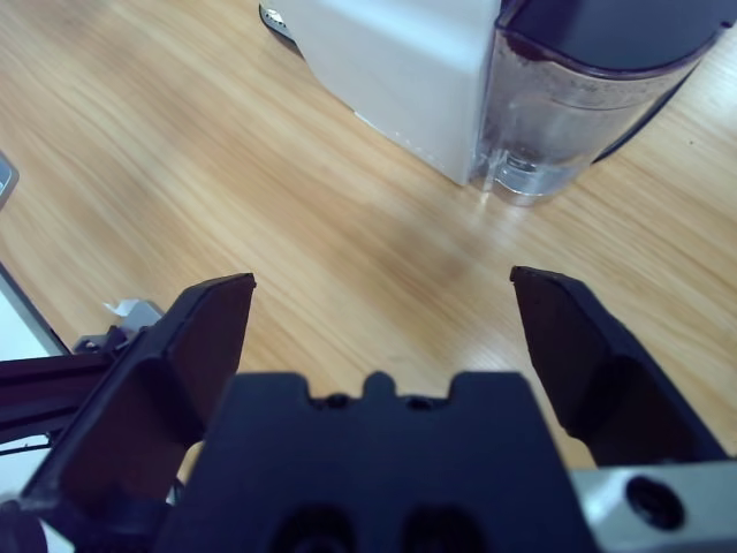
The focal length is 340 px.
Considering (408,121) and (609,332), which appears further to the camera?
(408,121)

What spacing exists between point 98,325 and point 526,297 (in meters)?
0.434

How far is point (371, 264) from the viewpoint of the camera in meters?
0.311

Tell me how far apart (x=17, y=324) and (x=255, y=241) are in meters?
0.323

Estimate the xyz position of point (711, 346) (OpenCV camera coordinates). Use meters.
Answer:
(0.252, 0.040, 0.253)

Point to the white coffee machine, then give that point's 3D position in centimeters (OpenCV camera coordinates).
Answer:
(392, 58), at (0.8, -13.3, 19.3)

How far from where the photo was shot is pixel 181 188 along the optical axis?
1.174 feet

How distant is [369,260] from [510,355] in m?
0.146

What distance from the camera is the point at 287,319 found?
1.061 ft

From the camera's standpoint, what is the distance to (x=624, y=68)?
121mm

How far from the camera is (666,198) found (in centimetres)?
26.6

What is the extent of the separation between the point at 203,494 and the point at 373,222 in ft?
0.931

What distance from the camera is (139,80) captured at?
379 millimetres

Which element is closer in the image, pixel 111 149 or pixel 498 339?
pixel 498 339

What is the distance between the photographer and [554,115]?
0.159 metres

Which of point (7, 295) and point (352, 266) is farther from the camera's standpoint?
point (7, 295)

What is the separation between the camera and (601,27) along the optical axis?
0.403ft

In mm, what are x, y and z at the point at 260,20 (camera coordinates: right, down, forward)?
(-122, -283, 351)
